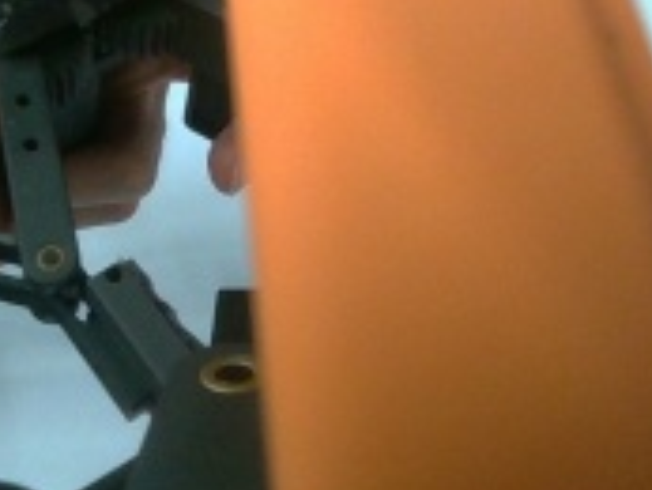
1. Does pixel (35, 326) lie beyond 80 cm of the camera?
No
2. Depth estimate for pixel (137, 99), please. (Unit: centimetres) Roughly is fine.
21 cm
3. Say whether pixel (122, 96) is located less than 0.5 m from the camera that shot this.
Yes
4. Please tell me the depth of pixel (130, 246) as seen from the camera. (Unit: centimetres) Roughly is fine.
37 cm
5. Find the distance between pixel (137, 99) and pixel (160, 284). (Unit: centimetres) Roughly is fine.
15 cm
